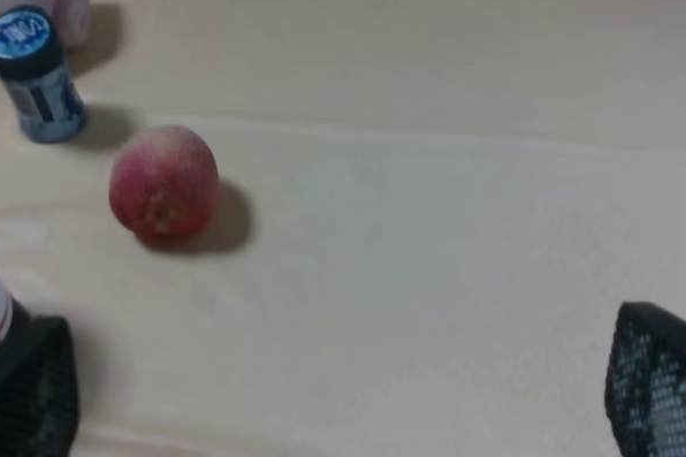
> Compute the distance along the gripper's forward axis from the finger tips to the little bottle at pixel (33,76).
35.9 cm
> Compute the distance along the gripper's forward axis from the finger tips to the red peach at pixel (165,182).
28.4 cm
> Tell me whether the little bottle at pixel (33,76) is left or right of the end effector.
Left
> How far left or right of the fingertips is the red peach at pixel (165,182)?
9.3 cm left
